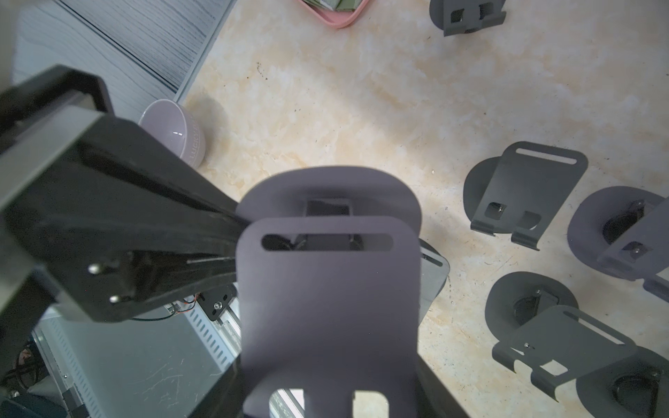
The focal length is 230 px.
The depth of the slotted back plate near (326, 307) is 8 centimetres.
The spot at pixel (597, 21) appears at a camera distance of 24 centimetres.
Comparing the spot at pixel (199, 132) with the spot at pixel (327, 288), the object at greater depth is the spot at pixel (199, 132).
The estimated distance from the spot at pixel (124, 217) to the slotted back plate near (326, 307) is 7 centimetres.
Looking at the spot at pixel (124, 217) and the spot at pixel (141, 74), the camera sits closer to the spot at pixel (124, 217).
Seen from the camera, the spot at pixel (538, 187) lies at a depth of 20 centimetres.
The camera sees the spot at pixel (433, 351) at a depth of 29 centimetres.
